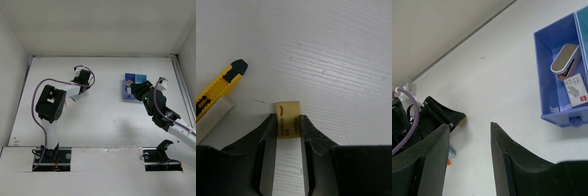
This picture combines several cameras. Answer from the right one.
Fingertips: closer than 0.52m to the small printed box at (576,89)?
Yes.

